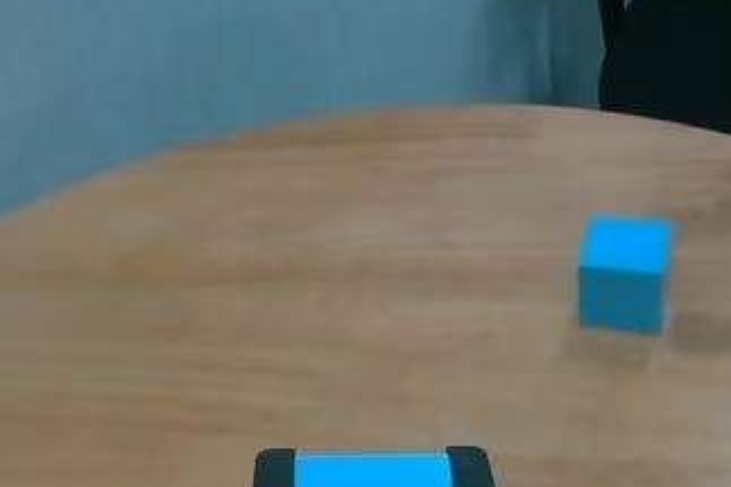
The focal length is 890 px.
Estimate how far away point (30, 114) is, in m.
0.54
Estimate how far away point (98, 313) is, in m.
0.41
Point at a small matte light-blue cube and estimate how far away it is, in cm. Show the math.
Pixel: (625, 257)
Endpoints: (618, 328), (629, 218)
Apparent size = sqrt((629 - 618)**2 + (328 - 218)**2) = 111 px
Real size ~ 4.1 cm
Distance from the camera = focal length * real size / apparent size = 890 * 4.1 / 111 = 32.9 cm
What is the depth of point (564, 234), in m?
0.38
